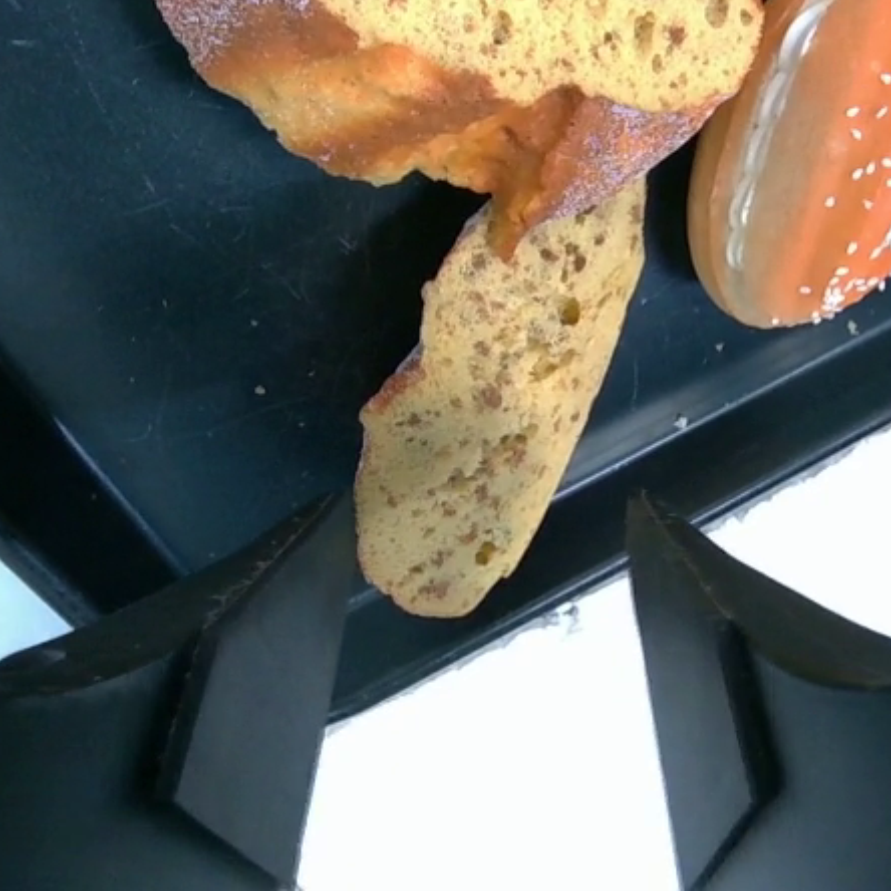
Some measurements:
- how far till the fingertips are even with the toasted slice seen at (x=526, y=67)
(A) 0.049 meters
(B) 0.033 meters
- B
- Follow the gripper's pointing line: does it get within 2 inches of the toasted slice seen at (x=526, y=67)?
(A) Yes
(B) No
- B
